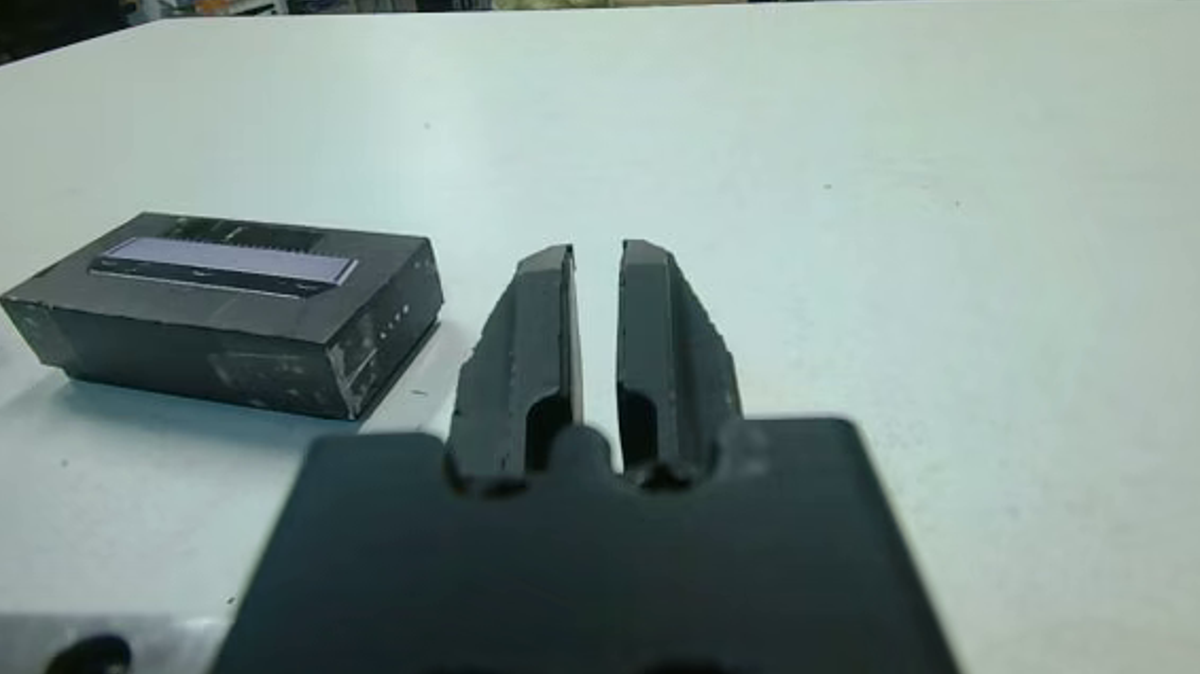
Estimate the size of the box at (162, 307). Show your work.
Actual size: about 12.5 cm
Edges: (7, 294), (430, 332)
Apparent size = sqrt((430 - 7)^2 + (332 - 294)^2) = 425 px
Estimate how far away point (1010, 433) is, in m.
0.148
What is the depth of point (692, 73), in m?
0.431
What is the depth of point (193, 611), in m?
0.127
